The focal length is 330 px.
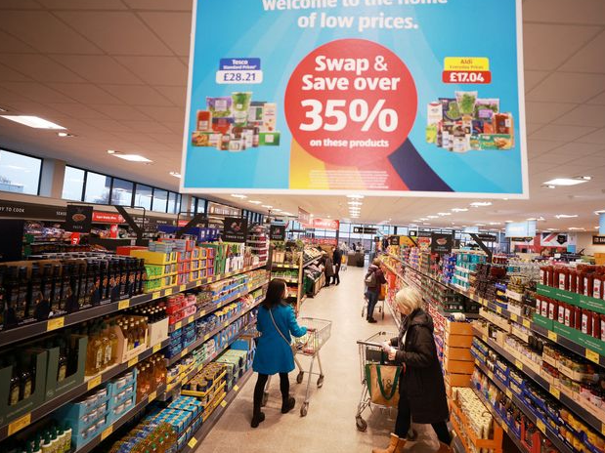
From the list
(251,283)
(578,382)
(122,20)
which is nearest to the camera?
(578,382)

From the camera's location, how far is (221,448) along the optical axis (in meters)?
3.53

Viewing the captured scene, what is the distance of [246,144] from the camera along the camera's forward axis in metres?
1.40

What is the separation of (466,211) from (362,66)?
16.6 meters

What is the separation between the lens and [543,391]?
2.56 m

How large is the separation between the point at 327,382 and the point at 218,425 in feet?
5.54

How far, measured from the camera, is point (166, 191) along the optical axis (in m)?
16.9

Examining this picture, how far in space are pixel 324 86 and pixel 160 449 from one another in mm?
3044

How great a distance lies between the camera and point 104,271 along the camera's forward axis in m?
2.47

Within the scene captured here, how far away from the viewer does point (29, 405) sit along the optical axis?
1925 millimetres

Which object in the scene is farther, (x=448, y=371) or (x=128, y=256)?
(x=448, y=371)

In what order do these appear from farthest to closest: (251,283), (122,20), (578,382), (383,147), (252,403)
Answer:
1. (251,283)
2. (252,403)
3. (122,20)
4. (578,382)
5. (383,147)

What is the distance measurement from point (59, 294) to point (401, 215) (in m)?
21.6

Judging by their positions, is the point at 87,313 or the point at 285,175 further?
the point at 87,313

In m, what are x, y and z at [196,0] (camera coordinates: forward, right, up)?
(1.51, -0.46, 1.02)

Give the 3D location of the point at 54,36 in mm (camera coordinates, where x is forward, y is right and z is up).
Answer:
(3212, -2222, 1732)

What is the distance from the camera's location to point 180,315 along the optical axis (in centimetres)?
351

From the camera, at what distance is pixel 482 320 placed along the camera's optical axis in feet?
13.2

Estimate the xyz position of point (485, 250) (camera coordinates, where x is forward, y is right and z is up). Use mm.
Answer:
(5191, 3023, -388)

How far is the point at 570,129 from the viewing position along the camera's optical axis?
424cm

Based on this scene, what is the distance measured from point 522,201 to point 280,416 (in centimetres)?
1114

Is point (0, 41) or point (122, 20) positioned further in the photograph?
point (0, 41)

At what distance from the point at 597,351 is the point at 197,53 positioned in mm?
2695
